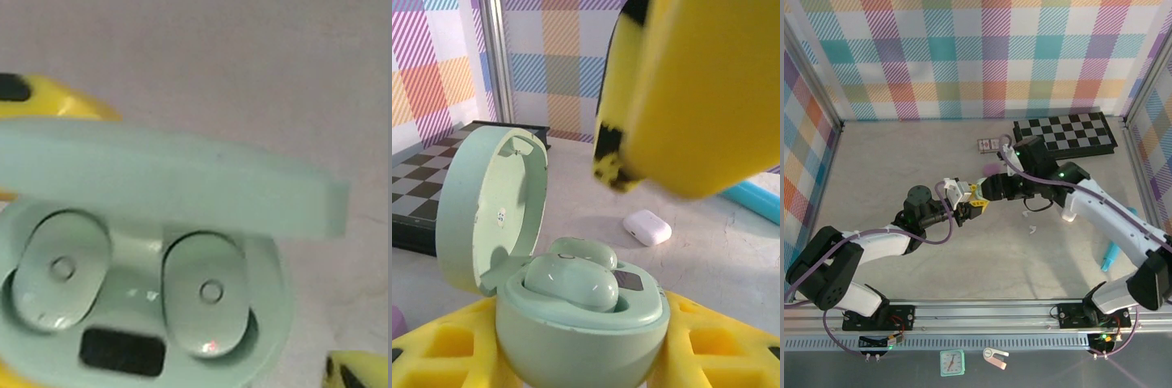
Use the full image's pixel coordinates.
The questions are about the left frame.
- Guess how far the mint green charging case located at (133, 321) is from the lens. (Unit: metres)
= 0.116
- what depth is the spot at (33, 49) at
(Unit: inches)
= 15.2
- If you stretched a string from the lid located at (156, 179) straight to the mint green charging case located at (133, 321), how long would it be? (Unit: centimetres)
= 4.3
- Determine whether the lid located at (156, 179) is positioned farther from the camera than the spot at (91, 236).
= No
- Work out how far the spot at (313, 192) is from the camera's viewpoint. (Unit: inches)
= 3.3
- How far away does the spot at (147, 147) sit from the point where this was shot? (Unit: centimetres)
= 8.5
